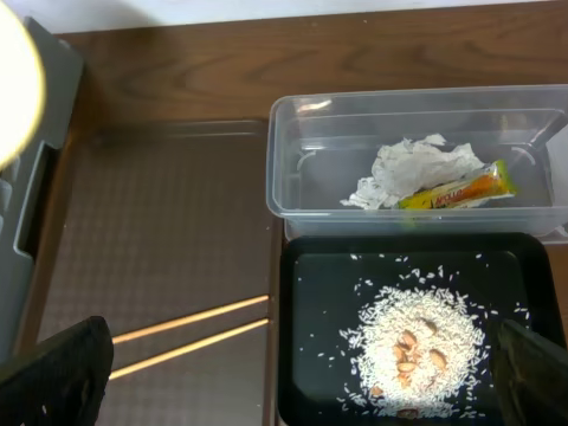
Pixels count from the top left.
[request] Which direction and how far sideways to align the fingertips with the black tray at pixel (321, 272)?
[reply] Maybe 1.0 in to the right.
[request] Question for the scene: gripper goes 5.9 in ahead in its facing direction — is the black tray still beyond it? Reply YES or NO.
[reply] YES
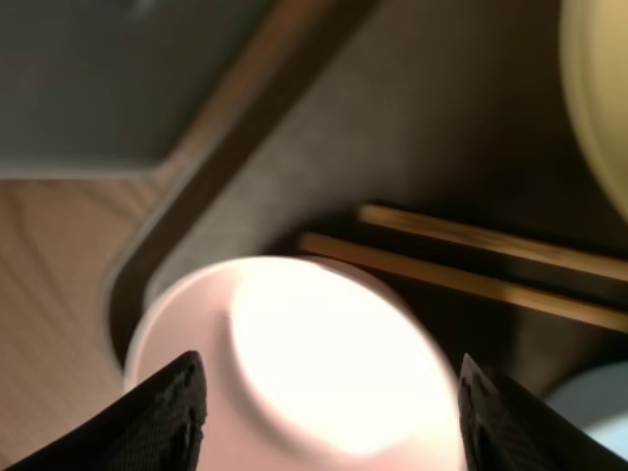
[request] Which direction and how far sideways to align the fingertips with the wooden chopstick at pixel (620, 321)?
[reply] Maybe 4.3 in to the right.
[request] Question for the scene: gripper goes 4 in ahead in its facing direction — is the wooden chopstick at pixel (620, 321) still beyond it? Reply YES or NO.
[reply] NO
